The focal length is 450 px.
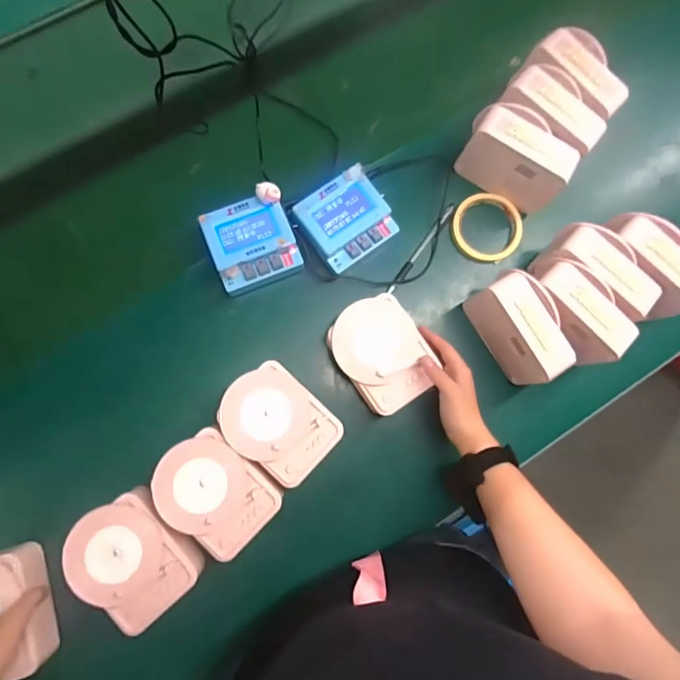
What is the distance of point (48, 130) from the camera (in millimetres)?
675

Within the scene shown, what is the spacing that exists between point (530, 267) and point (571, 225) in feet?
0.24

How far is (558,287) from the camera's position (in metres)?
0.51

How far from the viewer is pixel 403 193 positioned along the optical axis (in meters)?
0.60

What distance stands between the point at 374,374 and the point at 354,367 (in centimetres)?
2.5

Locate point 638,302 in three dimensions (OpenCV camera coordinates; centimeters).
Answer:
(34.0, -4.3, 51.1)

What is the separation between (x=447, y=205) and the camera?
0.60 meters

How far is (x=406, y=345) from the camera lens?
1.764 ft

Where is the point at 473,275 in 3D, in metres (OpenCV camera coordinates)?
(0.181, -0.088, 0.607)

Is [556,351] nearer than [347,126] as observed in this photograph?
Yes

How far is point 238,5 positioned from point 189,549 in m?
0.73

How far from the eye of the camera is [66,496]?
764 mm

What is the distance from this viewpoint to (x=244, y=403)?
51.3 centimetres

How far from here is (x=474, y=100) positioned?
633 mm

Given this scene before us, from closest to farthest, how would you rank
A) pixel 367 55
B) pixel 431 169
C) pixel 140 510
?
pixel 140 510 < pixel 431 169 < pixel 367 55

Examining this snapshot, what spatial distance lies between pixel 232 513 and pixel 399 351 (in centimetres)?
26.5

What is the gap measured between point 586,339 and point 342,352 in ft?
0.95

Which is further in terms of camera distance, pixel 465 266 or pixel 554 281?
pixel 465 266

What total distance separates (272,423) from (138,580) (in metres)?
0.22

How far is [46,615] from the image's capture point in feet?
1.64

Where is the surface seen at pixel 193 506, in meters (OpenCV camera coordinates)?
(-0.162, 0.184, 0.493)

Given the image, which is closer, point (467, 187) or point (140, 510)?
point (140, 510)

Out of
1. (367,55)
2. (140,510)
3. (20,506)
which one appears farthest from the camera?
(20,506)
